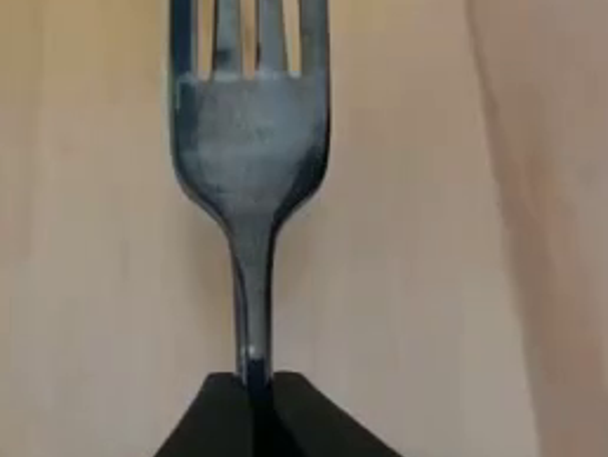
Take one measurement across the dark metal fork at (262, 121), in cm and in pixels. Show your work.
Physical span: about 2.1 cm
Edge pixels: (173, 121), (328, 121)
Span in the image = 328 - 173 = 155 px
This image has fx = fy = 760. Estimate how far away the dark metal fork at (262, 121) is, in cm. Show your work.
Distance from the camera = focal length * physical span / span in the image = 760 * 2.1 / 155 = 10.3 cm
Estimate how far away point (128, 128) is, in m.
0.151
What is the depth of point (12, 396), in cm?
13.6
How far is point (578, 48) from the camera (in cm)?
15.3
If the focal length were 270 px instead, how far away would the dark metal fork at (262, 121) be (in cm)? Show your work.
Distance from the camera = focal length * physical span / span in the image = 270 * 2.1 / 155 = 3.7 cm
